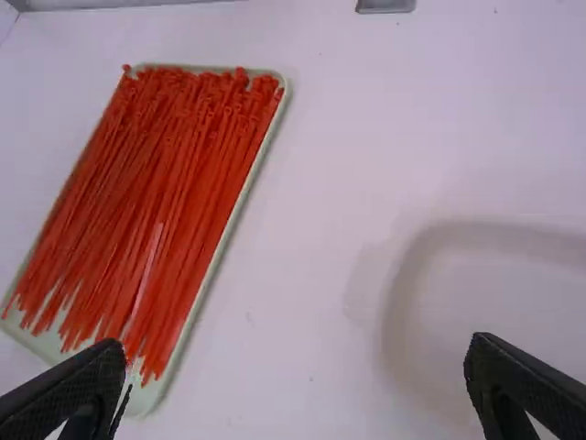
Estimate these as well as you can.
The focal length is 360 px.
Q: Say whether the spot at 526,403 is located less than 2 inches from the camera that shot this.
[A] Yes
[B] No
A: [B] No
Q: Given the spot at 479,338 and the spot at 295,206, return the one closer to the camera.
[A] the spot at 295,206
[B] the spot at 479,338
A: [B] the spot at 479,338
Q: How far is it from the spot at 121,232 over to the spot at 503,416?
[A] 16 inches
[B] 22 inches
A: [A] 16 inches
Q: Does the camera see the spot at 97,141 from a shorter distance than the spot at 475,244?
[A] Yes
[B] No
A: [B] No
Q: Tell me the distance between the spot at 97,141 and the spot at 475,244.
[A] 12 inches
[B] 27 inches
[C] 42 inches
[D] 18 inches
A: [D] 18 inches
